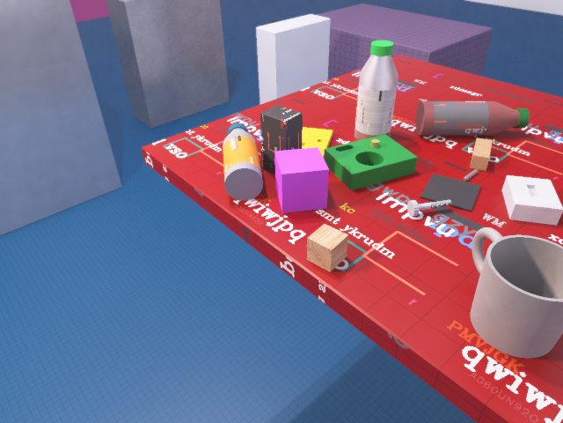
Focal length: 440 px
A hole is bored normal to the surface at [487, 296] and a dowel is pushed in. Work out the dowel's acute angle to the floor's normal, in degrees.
88°.
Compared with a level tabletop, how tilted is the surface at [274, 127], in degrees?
90°.
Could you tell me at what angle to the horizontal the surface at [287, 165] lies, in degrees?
0°.
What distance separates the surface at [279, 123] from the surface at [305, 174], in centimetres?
8.7 centimetres.
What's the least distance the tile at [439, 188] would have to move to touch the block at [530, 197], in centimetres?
2.5 centimetres.
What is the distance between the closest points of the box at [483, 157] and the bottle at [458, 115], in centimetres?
3.0 centimetres.
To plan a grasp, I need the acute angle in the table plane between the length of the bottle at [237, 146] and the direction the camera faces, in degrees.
7°.
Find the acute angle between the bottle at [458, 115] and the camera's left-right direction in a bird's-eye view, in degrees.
2°.
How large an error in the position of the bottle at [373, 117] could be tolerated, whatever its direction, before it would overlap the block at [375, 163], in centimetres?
1.7 centimetres.
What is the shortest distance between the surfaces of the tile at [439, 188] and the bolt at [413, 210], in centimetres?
0.6 centimetres.
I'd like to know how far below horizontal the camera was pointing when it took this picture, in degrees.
37°.
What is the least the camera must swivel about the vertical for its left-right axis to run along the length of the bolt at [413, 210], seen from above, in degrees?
12°.
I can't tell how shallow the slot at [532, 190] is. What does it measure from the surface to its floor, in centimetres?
0.4 centimetres.
